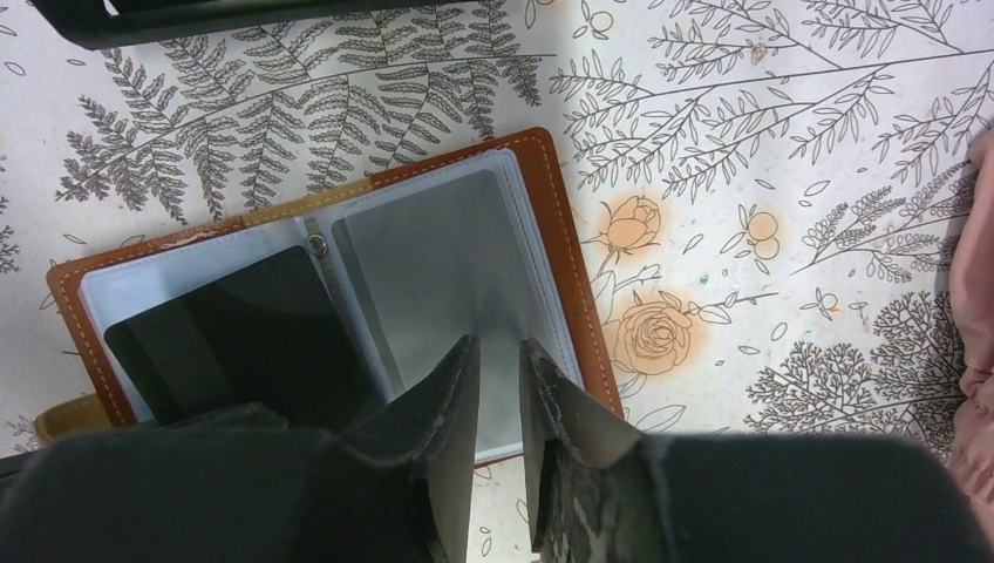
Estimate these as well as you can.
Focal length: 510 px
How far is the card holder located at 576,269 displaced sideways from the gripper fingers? Roughly 1.0 in right.
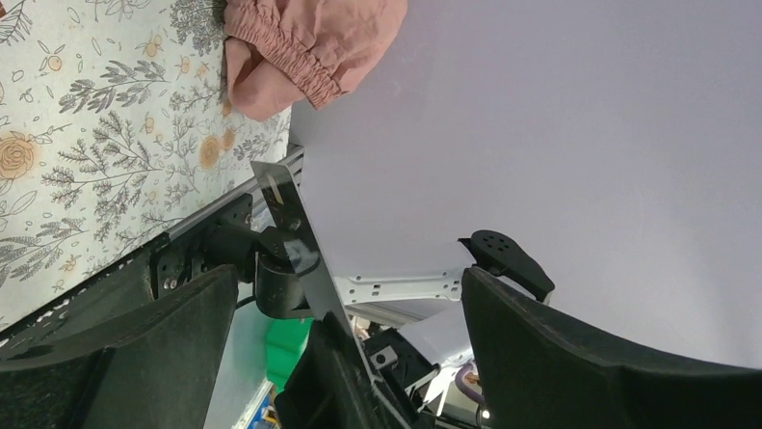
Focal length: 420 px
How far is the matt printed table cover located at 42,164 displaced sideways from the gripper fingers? Roughly 8.0 in left.
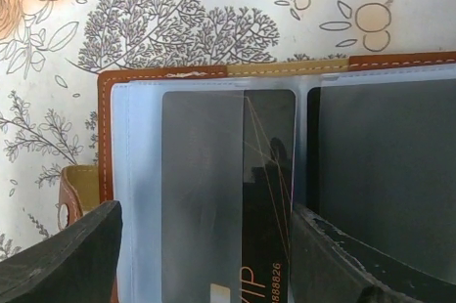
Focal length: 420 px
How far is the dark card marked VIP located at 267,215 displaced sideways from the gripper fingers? Roughly 0.8 in right.
